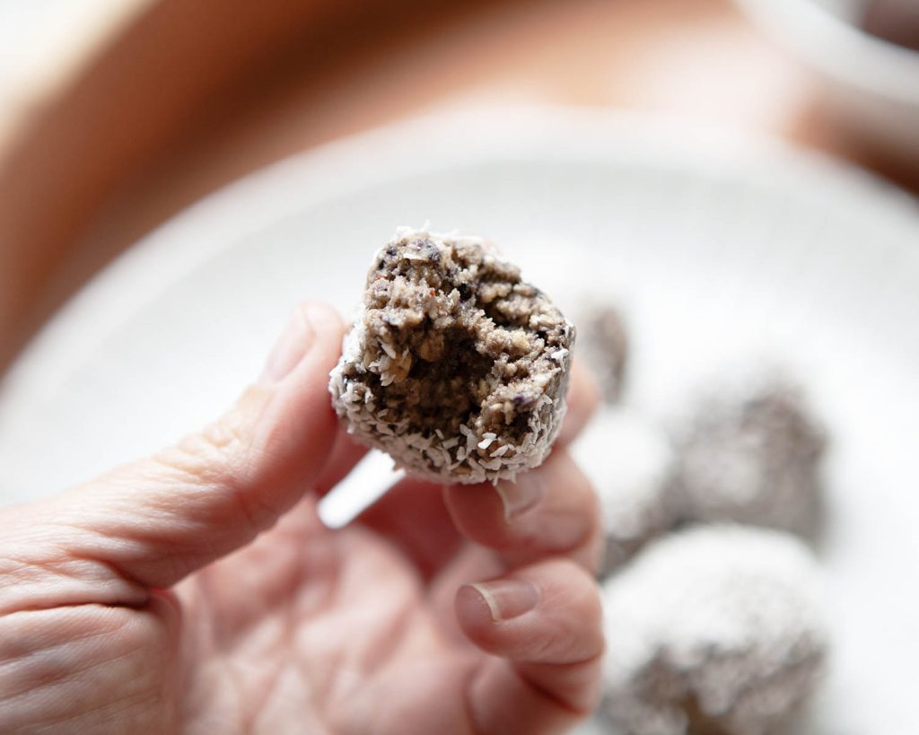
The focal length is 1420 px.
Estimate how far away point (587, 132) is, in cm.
33.3
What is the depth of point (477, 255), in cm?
18.9
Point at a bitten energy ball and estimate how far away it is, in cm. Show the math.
Location: (454, 361)
Endpoints: (397, 231), (505, 476)
Apparent size = √((505 - 397)² + (476 - 231)²) = 268 px
Physical size ≈ 3.5 cm
Depth = focal length · physical size / apparent size = 1420 · 3.5 / 268 = 18.5 cm
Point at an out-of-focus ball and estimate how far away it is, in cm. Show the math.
Location: (752, 459)
Endpoints: (675, 503), (816, 422)
Apparent size = √((816 - 675)² + (503 - 422)²) = 163 px
Physical size ≈ 3.1 cm
Depth = focal length · physical size / apparent size = 1420 · 3.1 / 163 = 27.0 cm
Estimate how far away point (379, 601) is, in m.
0.242
